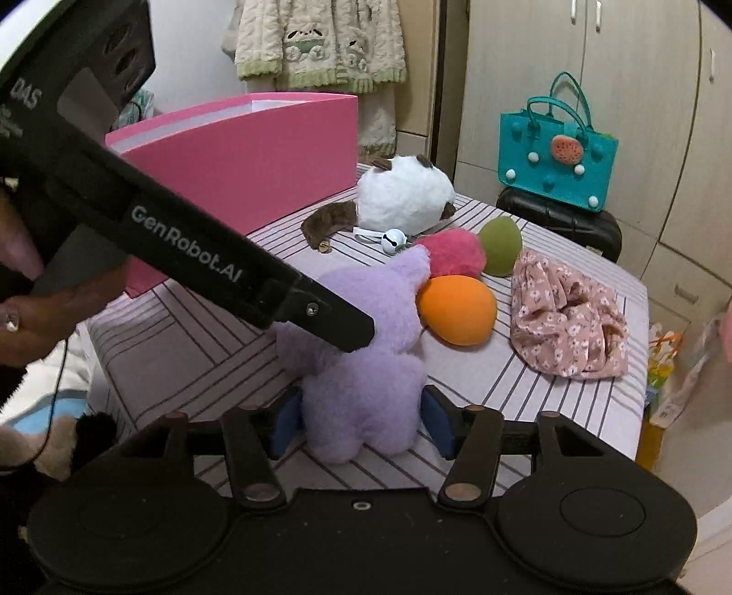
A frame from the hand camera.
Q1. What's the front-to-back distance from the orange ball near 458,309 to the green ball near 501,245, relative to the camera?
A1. 5.7 centimeters

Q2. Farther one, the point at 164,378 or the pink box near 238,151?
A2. the pink box near 238,151

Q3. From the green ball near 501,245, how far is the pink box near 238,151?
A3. 21.9 centimeters

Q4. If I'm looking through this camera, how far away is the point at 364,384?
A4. 13.1 centimeters

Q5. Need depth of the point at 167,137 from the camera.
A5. 18.4 centimeters

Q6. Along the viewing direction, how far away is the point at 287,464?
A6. 13.5 centimeters

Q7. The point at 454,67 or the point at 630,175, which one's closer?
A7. the point at 630,175

